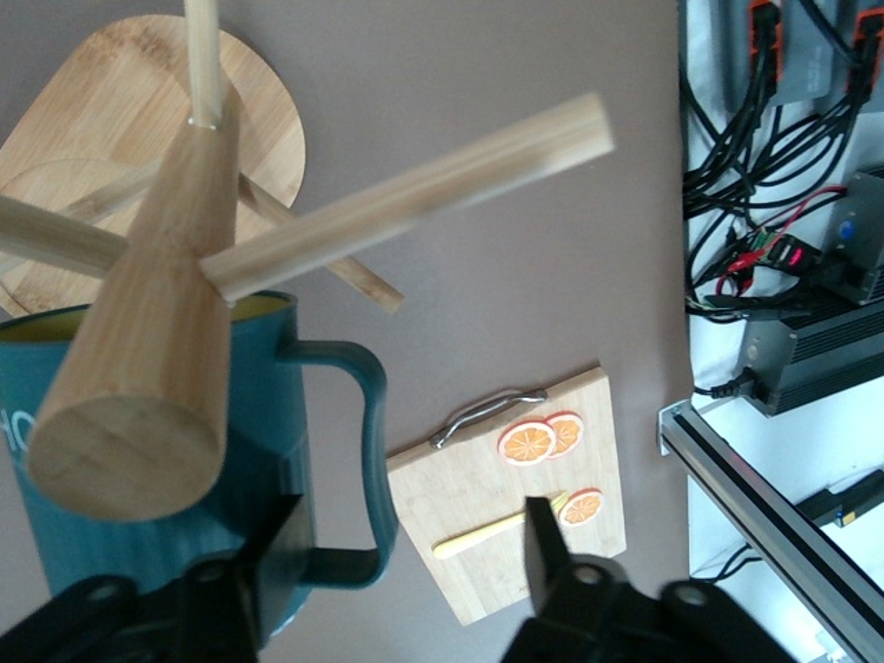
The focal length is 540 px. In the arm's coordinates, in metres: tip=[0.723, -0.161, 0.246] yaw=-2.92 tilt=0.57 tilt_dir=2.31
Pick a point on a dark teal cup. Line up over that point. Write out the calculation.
Dark teal cup: pixel (268, 455)
Going straight down, the gripper lands at: (409, 531)
Offset right in the picture ≈ -0.034 m
Offset up in the picture ≈ 0.038 m
Picture right, in the arm's axes = (cos(yaw), sin(yaw)) = (cos(-2.92), sin(-2.92)) = (-0.976, -0.220)
Picture up, in the arm's axes = (-sin(yaw), cos(yaw)) = (0.220, -0.976)
Move = offset right × picture right + offset up × picture up = -0.034 × (-0.976, -0.220) + 0.038 × (0.220, -0.976) = (0.042, -0.030) m
Goal = tip + move = (0.723, -0.161) + (0.042, -0.030) = (0.765, -0.191) m
Distance to move = √(0.042² + (-0.030)²) = 0.052 m
Lined up before the move (within 0.02 m)? 0.052 ≥ 0.02, so no
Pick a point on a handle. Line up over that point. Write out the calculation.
Handle: pixel (333, 567)
Going straight down, the gripper lands at: (409, 531)
Offset right in the picture ≈ -0.024 m
Offset up in the picture ≈ -0.007 m
Picture right, in the arm's axes = (cos(yaw), sin(yaw)) = (cos(-2.92), sin(-2.92)) = (-0.976, -0.220)
Picture up, in the arm's axes = (-sin(yaw), cos(yaw)) = (0.220, -0.976)
Move = offset right × picture right + offset up × picture up = -0.024 × (-0.976, -0.220) + (-0.007) × (0.220, -0.976) = (0.022, 0.012) m
Goal = tip + move = (0.723, -0.161) + (0.022, 0.012) = (0.745, -0.149) m
Distance to move = √(0.022² + 0.012²) = 0.025 m
Lined up before the move (within 0.02 m)? 0.025 ≥ 0.02, so no
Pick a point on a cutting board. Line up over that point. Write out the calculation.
Cutting board: pixel (456, 489)
Going straight down, the gripper lands at: (409, 531)
Offset right in the picture ≈ 0.096 m
Offset up in the picture ≈ -0.274 m, after correcting for the viewing angle (in raw pixels, the point is above the landing spot)
Picture right, in the arm's axes = (cos(yaw), sin(yaw)) = (cos(-2.92), sin(-2.92)) = (-0.976, -0.220)
Picture up, in the arm's axes = (-sin(yaw), cos(yaw)) = (0.220, -0.976)
Move = offset right × picture right + offset up × picture up = 0.096 × (-0.976, -0.220) + (-0.274) × (0.220, -0.976) = (-0.154, 0.246) m
Goal = tip + move = (0.723, -0.161) + (-0.154, 0.246) = (0.569, 0.085) m
Distance to move = √((-0.154)² + 0.246²) = 0.290 m
Lined up before the move (within 0.02 m)? 0.290 ≥ 0.02, so no
